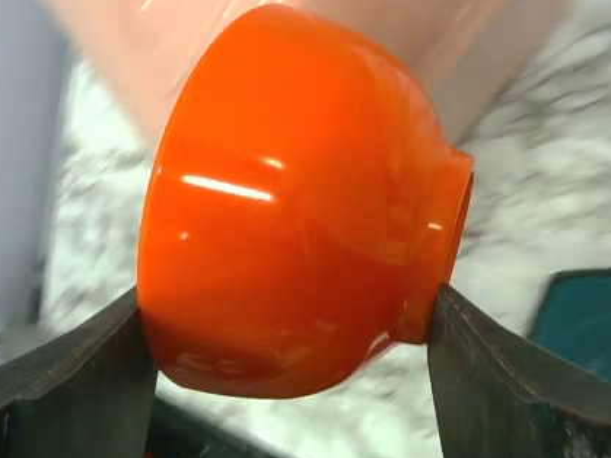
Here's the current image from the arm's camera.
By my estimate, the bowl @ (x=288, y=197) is 0.112 metres from the camera.
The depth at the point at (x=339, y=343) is 0.125 metres.
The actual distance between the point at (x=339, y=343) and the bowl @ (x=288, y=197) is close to 0.035 metres.
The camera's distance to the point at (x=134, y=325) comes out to 0.120 metres.
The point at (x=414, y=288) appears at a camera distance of 0.131 metres.
